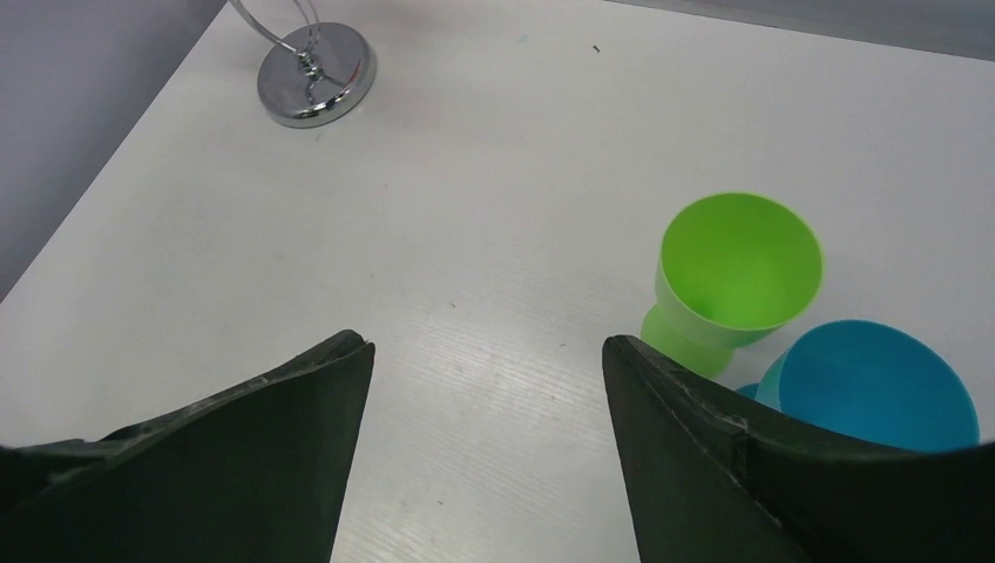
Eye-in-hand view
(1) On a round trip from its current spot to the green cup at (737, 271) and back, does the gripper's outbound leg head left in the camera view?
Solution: no
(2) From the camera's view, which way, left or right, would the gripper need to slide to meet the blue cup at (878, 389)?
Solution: right
